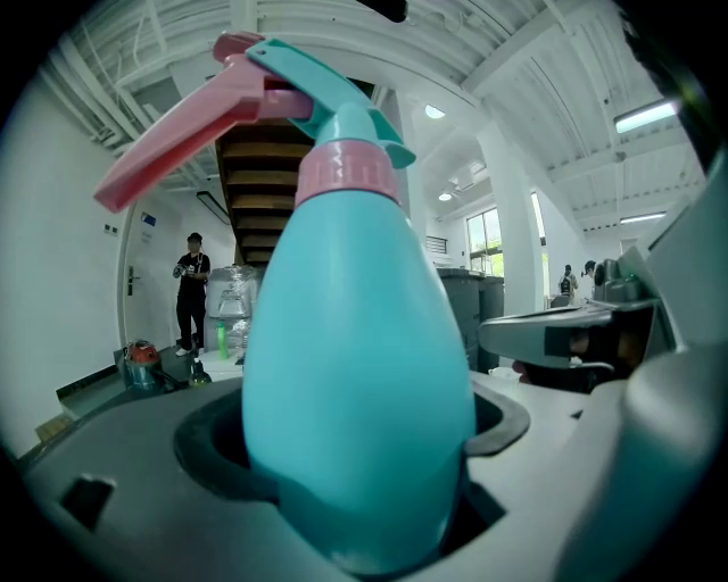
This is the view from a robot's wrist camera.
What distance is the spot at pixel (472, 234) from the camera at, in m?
6.655 m
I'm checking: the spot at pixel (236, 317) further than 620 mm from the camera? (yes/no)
yes
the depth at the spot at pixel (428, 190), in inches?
241.3 in
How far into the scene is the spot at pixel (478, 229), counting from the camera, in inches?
250.3 in
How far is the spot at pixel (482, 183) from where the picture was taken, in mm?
4984 mm
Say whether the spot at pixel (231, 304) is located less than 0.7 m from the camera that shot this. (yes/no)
no
